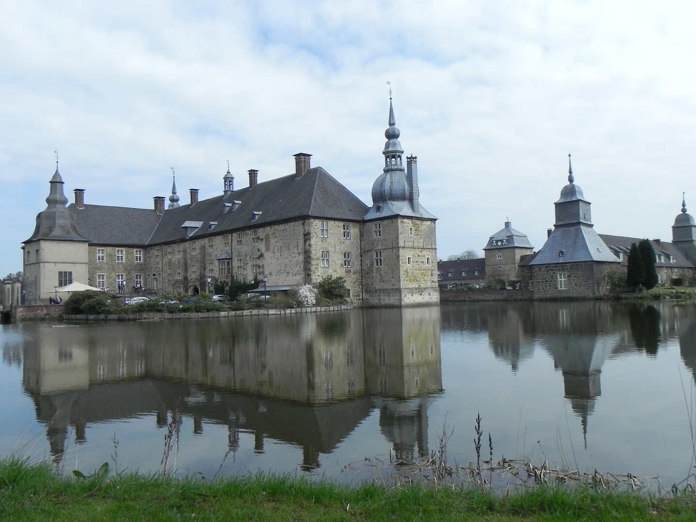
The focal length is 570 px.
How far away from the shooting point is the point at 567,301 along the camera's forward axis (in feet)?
124

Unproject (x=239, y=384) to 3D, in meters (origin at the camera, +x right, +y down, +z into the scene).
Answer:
(-1.82, 2.07, 9.57)

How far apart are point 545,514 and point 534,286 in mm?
40208

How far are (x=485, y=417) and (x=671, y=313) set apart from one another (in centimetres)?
1942

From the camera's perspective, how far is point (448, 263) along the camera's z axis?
242 feet

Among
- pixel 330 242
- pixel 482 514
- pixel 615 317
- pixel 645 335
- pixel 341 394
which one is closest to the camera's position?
pixel 482 514

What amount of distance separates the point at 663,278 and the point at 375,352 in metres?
45.9

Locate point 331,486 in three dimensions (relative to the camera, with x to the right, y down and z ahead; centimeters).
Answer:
(-13, 176, 445)

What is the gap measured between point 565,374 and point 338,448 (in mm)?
5196

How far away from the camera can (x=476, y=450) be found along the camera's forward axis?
5018 millimetres

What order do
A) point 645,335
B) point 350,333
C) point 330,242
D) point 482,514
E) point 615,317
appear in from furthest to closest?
point 330,242
point 615,317
point 350,333
point 645,335
point 482,514

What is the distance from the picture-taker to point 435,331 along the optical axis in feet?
61.0

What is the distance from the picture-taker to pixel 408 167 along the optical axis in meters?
40.4

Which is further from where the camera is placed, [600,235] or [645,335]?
[600,235]

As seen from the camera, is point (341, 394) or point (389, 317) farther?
point (389, 317)

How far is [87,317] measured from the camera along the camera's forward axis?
30.6 m

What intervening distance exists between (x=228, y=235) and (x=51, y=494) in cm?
3991

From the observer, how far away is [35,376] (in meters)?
11.3

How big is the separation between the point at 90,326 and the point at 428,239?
22913mm

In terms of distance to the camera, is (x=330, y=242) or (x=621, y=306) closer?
(x=621, y=306)

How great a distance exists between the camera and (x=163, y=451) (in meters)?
6.11

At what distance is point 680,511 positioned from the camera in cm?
374

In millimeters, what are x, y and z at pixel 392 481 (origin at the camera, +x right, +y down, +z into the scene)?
(382, 1903, 4937)
